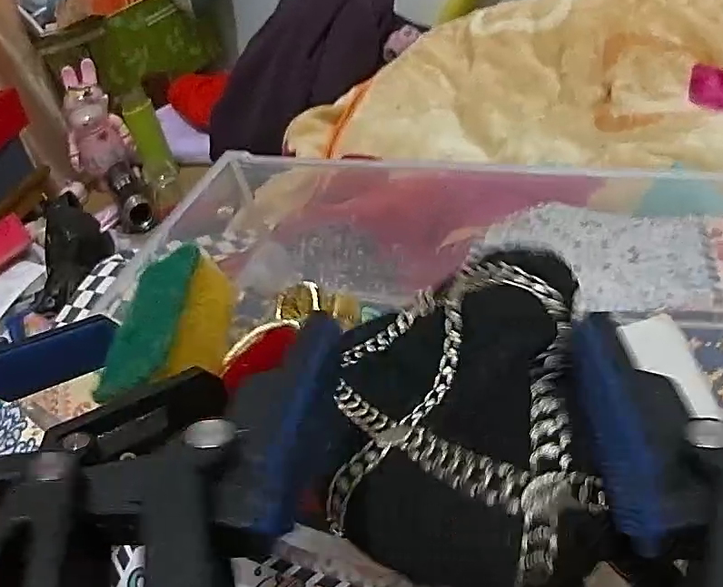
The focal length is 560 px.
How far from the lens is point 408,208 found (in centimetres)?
24.7

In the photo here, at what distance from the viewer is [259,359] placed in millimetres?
195

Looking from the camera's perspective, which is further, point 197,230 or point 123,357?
point 197,230

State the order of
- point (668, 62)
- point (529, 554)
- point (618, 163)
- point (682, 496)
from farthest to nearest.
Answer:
point (668, 62) > point (618, 163) > point (529, 554) > point (682, 496)

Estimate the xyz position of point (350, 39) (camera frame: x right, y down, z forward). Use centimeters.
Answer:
(-2.6, -38.1, 79.2)

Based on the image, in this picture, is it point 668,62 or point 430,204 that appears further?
point 668,62

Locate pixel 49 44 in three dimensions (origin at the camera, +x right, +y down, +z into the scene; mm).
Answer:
(-988, -690, 1401)

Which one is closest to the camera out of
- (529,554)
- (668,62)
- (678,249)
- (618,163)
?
(529,554)

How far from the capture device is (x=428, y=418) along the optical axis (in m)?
0.114

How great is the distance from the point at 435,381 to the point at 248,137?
750mm

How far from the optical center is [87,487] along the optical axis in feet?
0.278

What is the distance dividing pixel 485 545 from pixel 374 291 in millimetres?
200

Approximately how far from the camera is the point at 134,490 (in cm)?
8.2

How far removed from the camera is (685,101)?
523 millimetres

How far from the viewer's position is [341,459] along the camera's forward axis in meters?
0.120

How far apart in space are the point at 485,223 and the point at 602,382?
15.2 cm

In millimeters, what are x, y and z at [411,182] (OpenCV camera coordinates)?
(21, -47, 236)

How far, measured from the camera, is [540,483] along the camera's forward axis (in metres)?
0.095

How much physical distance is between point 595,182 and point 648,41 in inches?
20.64

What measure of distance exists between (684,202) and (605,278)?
54 mm

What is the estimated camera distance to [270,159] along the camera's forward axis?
262 mm
